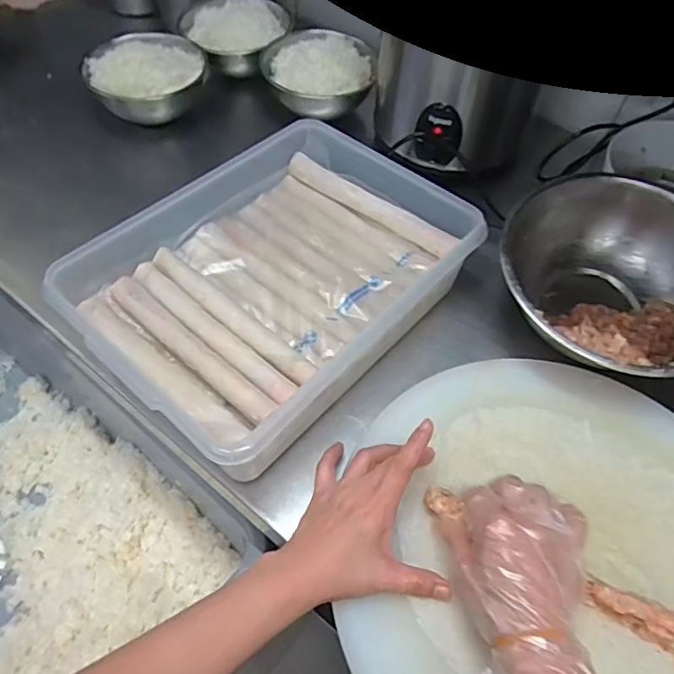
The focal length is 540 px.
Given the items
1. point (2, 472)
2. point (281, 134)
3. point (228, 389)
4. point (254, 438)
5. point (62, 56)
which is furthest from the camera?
point (62, 56)

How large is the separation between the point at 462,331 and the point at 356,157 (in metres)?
0.236

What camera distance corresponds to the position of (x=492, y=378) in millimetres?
517

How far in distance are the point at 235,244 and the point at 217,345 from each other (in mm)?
139

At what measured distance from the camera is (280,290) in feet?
1.785

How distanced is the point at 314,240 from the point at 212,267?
0.369 feet

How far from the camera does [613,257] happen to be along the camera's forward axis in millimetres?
581

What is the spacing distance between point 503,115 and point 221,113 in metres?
0.436

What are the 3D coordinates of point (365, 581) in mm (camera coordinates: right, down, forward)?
(21, 177, 390)

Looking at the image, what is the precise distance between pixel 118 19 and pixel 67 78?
0.233 m

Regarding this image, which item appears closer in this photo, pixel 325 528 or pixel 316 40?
pixel 325 528

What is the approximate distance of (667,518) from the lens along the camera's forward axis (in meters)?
0.452

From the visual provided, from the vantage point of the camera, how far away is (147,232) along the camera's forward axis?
0.530 metres

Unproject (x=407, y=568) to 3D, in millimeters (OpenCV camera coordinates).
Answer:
(53, 174, 405)

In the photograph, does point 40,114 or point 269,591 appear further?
point 40,114

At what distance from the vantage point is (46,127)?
0.744m

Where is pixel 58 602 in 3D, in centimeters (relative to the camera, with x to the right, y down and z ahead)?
(-31.6, 30.2, 61.1)

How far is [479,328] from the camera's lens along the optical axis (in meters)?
0.633

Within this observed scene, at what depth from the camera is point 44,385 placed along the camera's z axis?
2.662ft

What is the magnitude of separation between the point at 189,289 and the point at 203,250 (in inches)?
2.72

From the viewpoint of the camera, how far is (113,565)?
64.2 centimetres

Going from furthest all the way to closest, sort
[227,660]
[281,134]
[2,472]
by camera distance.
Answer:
[2,472] → [281,134] → [227,660]

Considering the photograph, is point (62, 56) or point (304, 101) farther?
point (62, 56)
